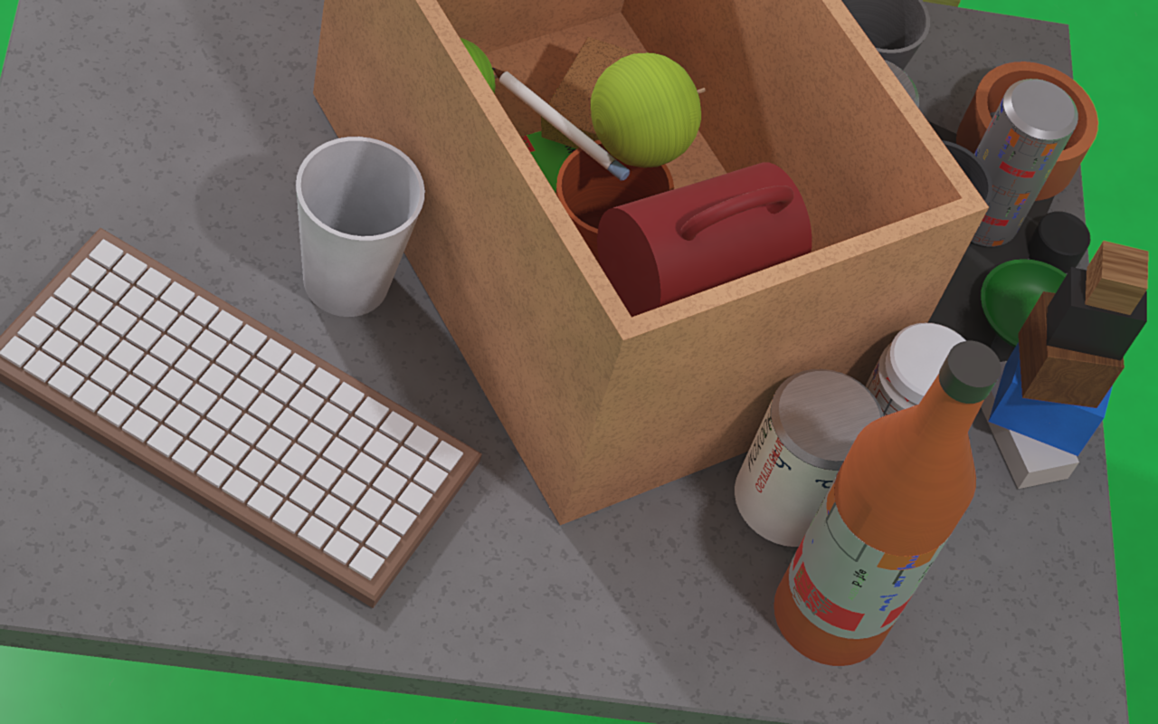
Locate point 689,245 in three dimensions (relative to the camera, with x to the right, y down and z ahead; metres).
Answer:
(0.068, -0.071, 1.441)

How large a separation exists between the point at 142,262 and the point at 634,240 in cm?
34.3

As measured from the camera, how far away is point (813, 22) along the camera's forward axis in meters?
1.531

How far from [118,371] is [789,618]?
457 mm

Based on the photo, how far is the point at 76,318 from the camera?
153.0cm

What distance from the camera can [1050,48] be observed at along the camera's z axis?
1.833m

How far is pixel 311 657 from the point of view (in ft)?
4.750

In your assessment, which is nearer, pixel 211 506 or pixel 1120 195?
pixel 211 506

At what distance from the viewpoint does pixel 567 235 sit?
4.516ft

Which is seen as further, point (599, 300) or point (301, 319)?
point (301, 319)

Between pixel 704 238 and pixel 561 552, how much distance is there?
9.00 inches

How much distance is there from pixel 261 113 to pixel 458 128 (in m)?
0.256

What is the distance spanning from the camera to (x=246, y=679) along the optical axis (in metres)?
2.410

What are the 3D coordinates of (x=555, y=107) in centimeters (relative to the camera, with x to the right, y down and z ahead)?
(-1.6, -17.7, 163.9)

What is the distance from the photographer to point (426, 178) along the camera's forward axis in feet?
5.042

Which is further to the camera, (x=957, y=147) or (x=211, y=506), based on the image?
(x=957, y=147)

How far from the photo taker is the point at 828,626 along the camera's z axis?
1.468m

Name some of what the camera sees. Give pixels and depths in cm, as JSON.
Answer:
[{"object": "pen", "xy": [562, 124], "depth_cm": 153.6}, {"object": "block", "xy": [1090, 321], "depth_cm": 148.8}]
